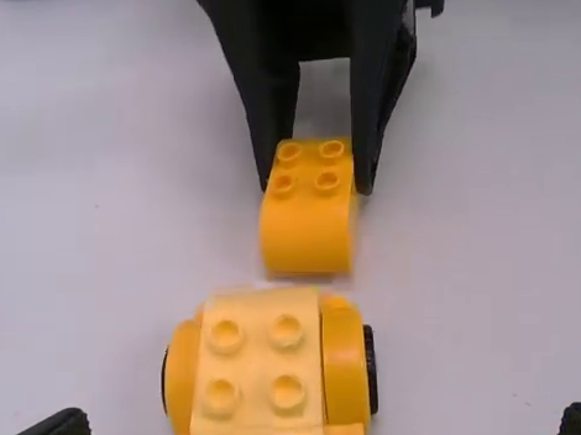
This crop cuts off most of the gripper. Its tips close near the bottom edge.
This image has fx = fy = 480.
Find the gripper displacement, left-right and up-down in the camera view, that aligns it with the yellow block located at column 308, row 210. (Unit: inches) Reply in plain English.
Move 0.2 inches to the left and 0.5 inches up.

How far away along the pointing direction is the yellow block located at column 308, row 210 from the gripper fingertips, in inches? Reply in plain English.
I'd say 3.5 inches.

